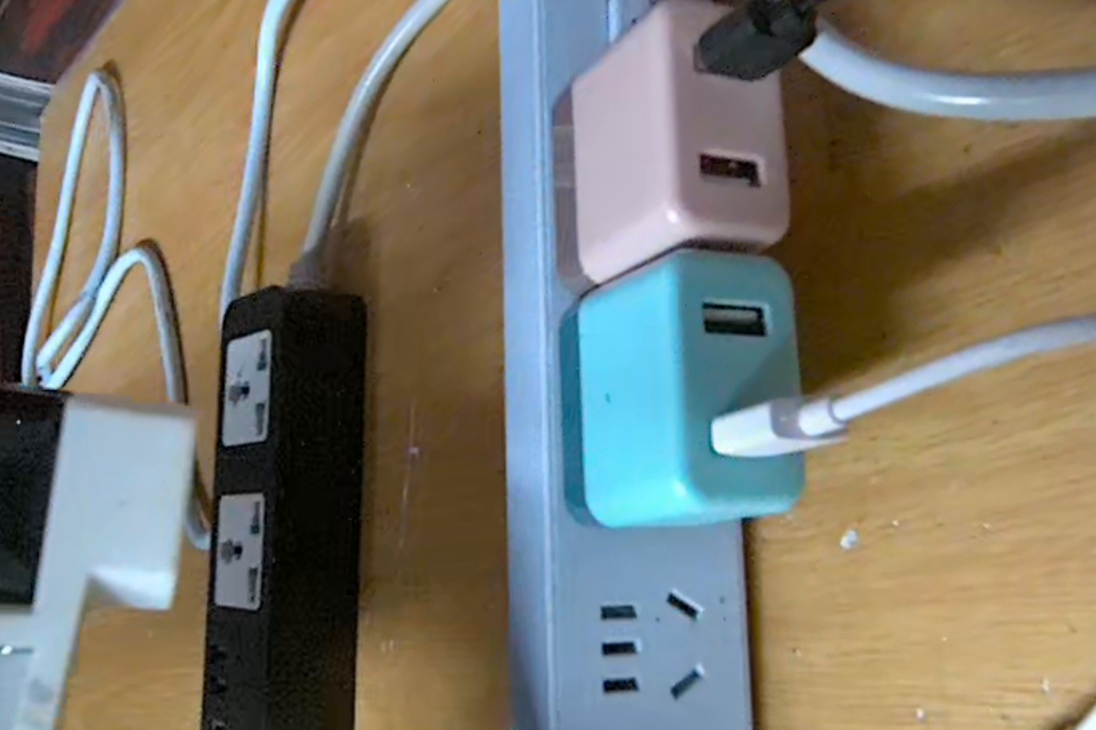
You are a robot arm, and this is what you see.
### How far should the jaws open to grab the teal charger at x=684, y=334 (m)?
0.038

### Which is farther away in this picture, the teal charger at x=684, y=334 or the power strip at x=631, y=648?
power strip

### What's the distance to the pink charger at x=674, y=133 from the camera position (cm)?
18.2

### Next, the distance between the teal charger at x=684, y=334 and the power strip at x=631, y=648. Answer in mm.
64

